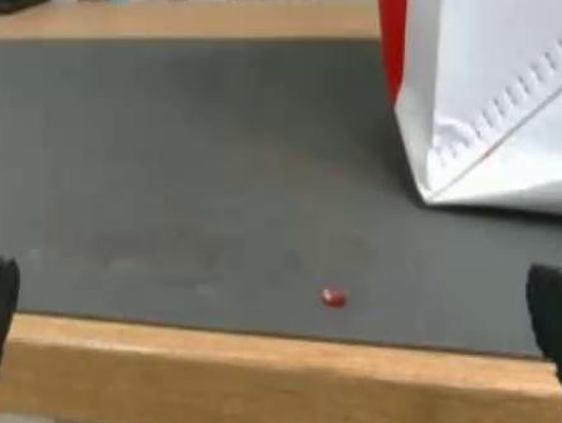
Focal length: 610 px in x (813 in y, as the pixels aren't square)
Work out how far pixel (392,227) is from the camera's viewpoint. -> 10.7 inches.
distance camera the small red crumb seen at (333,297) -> 8.9 inches.
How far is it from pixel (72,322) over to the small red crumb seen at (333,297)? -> 3.7 inches.
